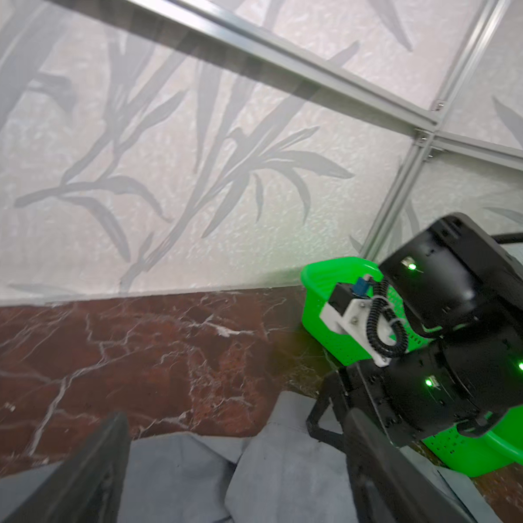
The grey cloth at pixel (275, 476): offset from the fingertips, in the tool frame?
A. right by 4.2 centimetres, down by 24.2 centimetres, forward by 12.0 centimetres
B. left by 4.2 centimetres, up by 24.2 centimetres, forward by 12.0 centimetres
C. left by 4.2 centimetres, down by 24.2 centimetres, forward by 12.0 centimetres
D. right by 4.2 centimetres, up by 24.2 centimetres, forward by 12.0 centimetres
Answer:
A
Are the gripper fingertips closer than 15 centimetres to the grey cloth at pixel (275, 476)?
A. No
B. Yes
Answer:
A
